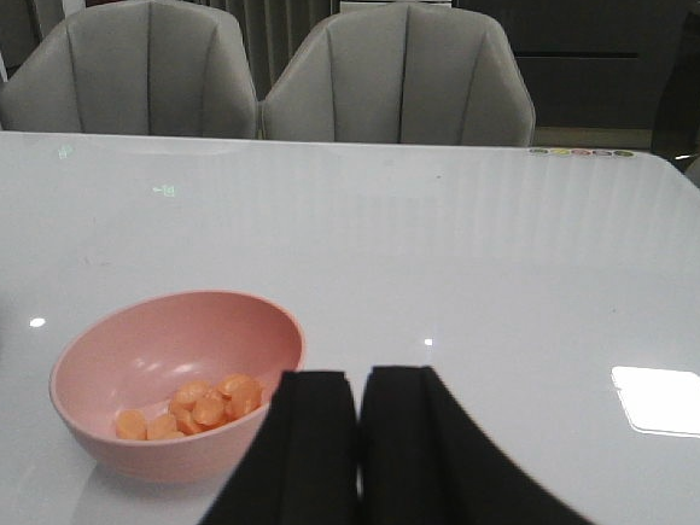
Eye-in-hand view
Query: What's the spatial distance between the spot at pixel <507, 390> and the spot at pixel <57, 237>, in mm?
Result: 459 millimeters
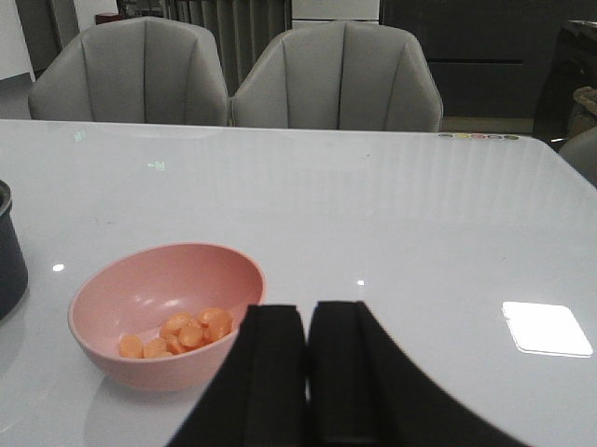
Query: What's the spatial distance between the spot at pixel <274, 300> and the spot at pixel <277, 172>, in mm?
Result: 300 millimeters
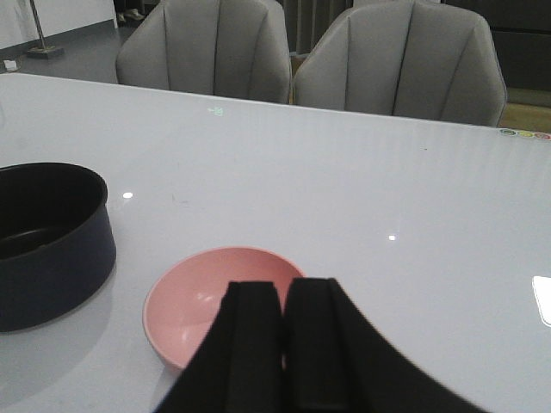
Query: What's the spatial distance between the spot at pixel <184, 21> and the spot at pixel <398, 205>, in mm?
Result: 827 millimeters
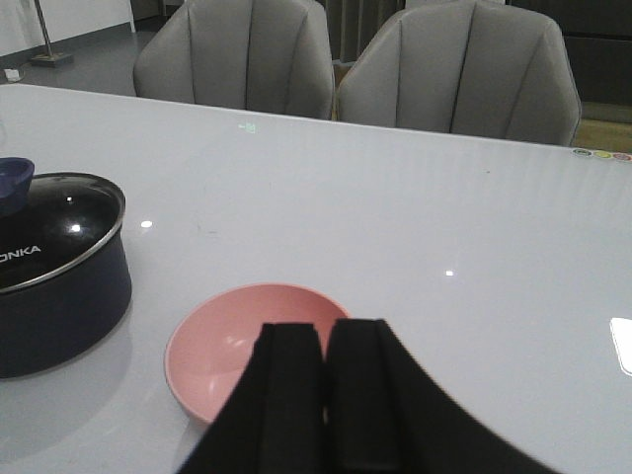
Query: What's the spatial distance between the spot at pixel <152, 290> and the spot at pixel <543, 74>, in mm?
Result: 798 millimeters
